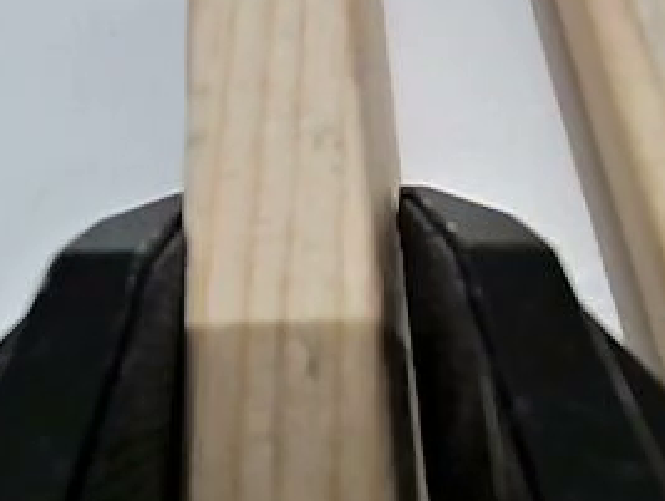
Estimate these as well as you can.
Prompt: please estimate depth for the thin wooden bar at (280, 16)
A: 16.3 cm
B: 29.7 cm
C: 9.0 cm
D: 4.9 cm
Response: C

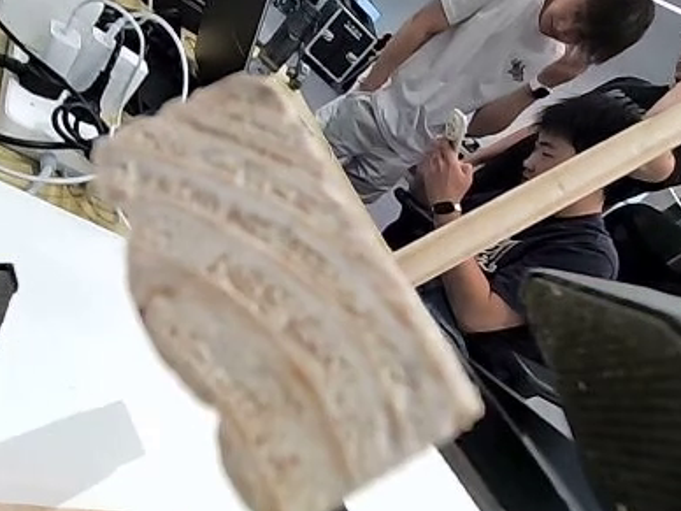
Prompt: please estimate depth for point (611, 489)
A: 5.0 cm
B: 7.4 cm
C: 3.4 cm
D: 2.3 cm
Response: B

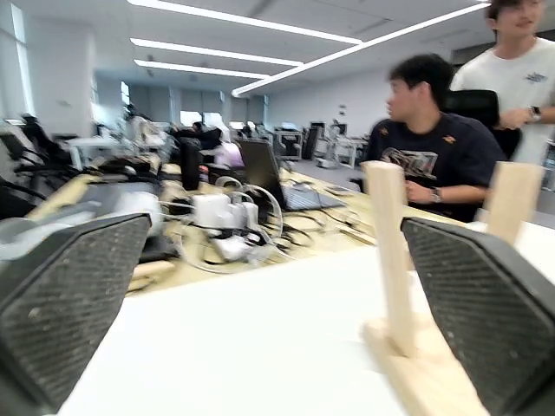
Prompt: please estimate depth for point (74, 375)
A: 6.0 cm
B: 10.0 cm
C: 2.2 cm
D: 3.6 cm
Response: A

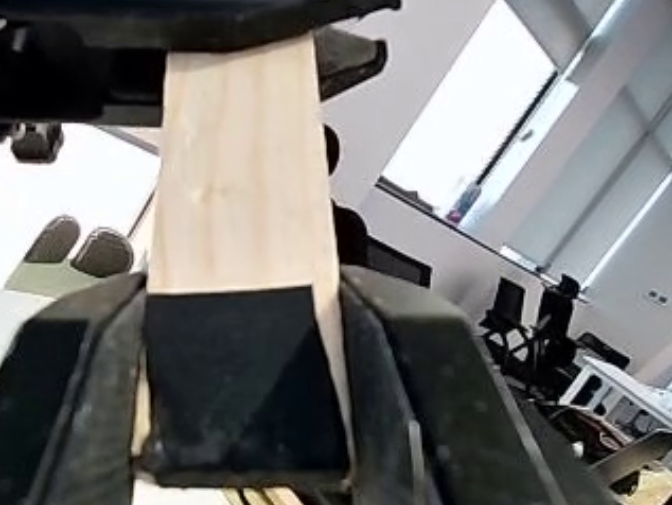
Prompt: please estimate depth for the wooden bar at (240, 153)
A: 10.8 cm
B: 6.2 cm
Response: A

